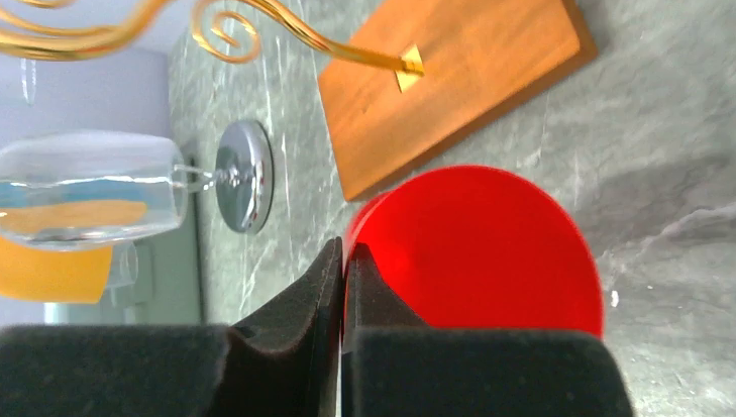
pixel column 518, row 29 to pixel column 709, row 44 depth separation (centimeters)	4.8
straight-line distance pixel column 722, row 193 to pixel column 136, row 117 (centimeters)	95.7
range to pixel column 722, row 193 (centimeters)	18.2
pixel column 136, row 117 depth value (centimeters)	88.6
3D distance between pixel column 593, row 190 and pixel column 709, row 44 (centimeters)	7.8
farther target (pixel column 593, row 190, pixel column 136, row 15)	pixel column 593, row 190
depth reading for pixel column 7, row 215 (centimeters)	22.2
